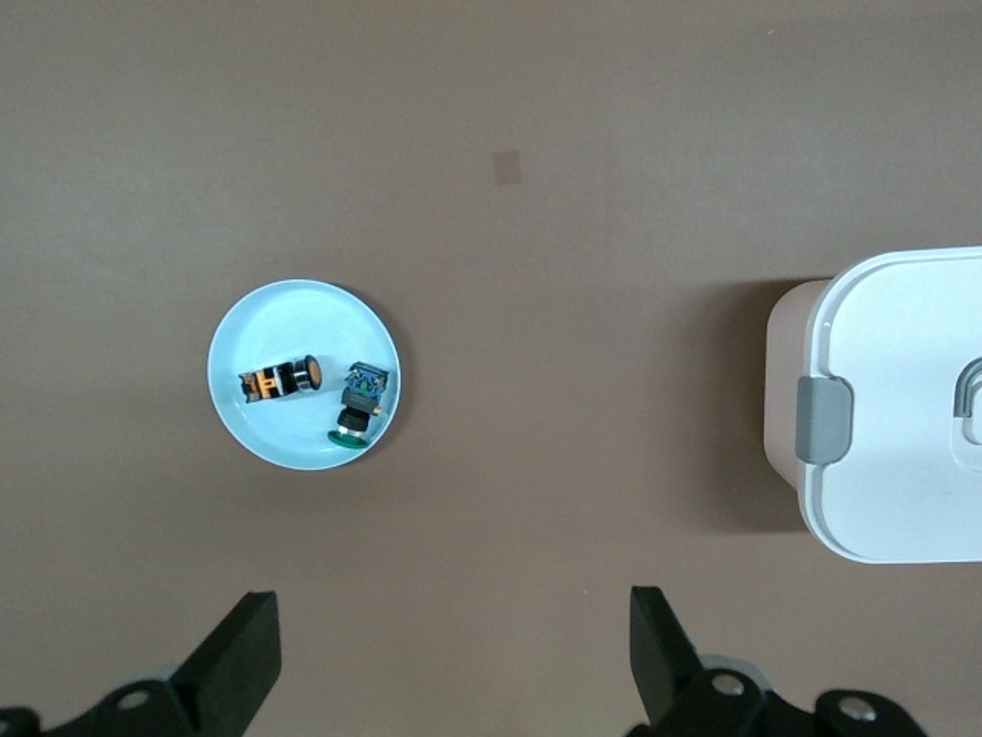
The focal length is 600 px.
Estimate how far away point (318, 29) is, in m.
0.533
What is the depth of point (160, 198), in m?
0.560
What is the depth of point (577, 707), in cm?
64.4
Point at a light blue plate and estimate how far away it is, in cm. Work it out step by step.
Pixel: (295, 318)
Edges: (209, 374), (399, 374)
Size in pixels = 399 - 209 = 190 px
Real size: about 18.4 cm
Depth = focal length * real size / size in pixels = 600 * 18.4 / 190 = 58.1 cm
